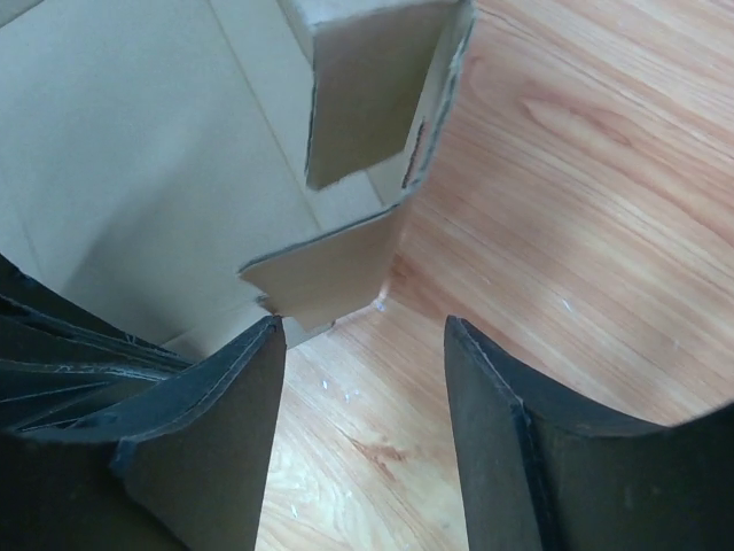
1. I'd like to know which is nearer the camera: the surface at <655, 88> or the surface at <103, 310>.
The surface at <655, 88>.
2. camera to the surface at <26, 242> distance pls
241 mm.
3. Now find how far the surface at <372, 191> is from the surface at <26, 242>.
My estimate is 175 mm.
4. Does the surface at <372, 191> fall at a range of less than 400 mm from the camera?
Yes
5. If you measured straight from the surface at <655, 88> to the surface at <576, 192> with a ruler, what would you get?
I get 53 mm.
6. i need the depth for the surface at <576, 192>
Depth: 199 mm.
